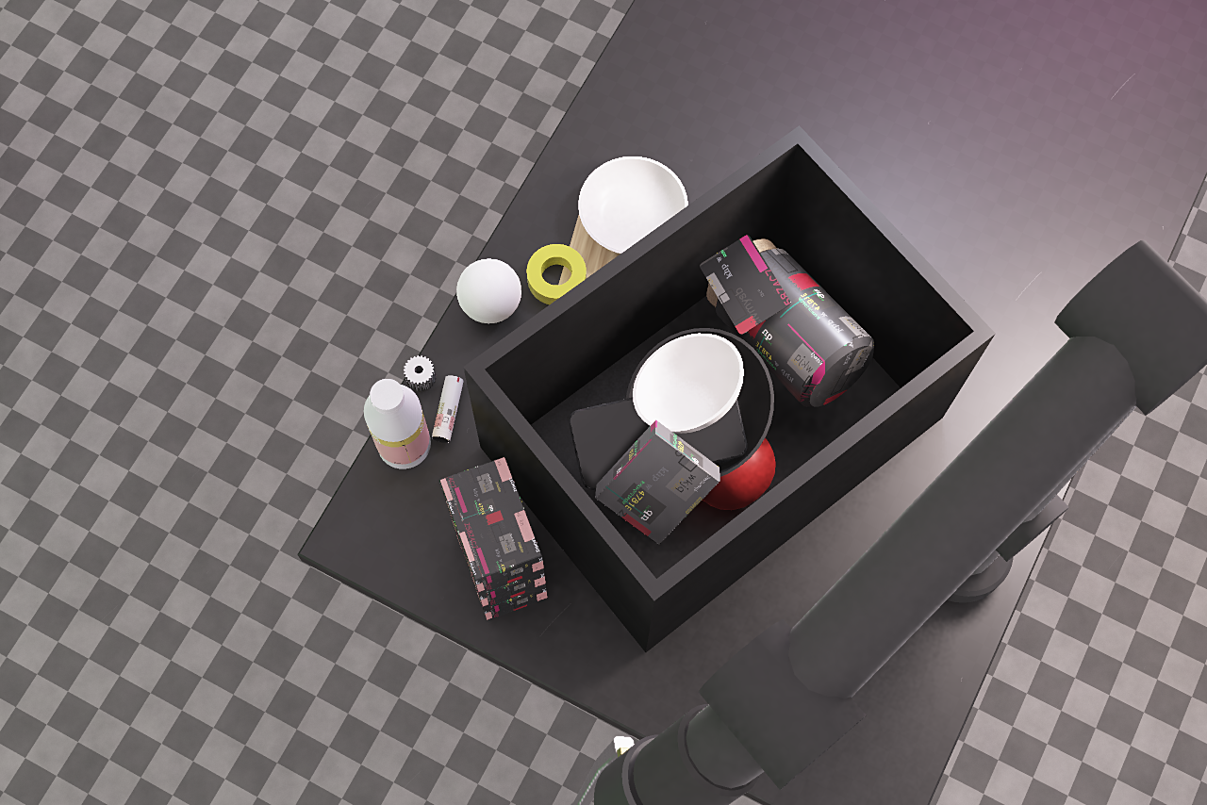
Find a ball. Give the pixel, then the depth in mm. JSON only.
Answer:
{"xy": [488, 290], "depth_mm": 1554}

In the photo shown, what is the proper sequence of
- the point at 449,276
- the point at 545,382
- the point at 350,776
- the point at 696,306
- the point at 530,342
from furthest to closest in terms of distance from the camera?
the point at 449,276, the point at 350,776, the point at 696,306, the point at 545,382, the point at 530,342

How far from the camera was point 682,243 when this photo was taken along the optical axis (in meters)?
1.439

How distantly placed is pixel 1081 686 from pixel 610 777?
1.472 m

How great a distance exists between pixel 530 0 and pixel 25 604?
129.6 cm

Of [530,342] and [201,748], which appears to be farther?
[201,748]

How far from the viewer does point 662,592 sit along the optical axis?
129.0 centimetres

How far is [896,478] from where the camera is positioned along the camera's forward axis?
1.555 meters

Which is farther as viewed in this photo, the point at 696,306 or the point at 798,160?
the point at 696,306

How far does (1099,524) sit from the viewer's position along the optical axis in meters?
2.427

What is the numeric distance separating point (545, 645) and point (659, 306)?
34.4 cm

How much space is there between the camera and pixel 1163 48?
172.4 centimetres

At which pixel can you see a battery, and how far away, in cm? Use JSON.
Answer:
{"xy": [447, 409], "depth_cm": 155.8}

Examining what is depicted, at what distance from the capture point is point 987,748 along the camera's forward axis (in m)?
2.310

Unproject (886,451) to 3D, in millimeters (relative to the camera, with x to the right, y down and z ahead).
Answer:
(268, 46, 1498)

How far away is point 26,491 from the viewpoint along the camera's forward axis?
2434 mm

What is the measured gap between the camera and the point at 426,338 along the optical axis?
8.283 feet

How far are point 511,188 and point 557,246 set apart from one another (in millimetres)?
1024

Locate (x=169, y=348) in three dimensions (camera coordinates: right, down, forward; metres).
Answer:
(-0.690, -0.086, 2.517)
